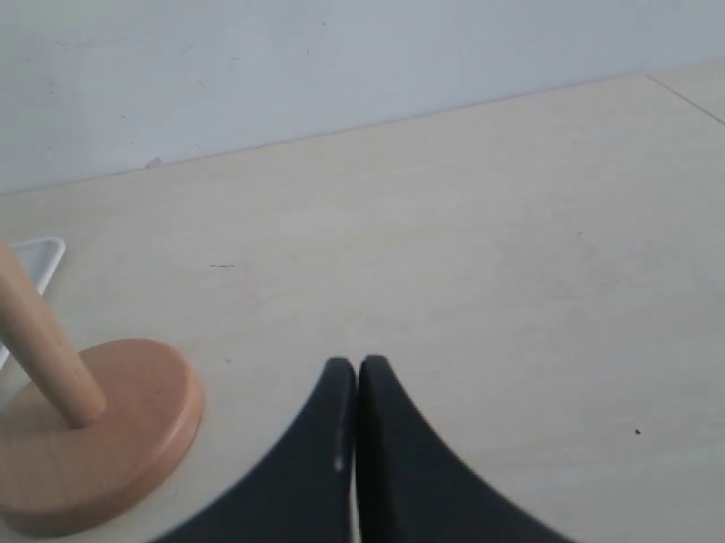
[INFO] measured depth of the spot at (397, 509): 6.6 cm.
[INFO] the spot at (52, 222) to the spot at (172, 111) dist: 17.7 cm.
[INFO] the spot at (186, 513) → the spot at (397, 509) length: 26.9 cm.
[INFO] sensor-to-spot at (172, 111) distance: 64.2 cm.
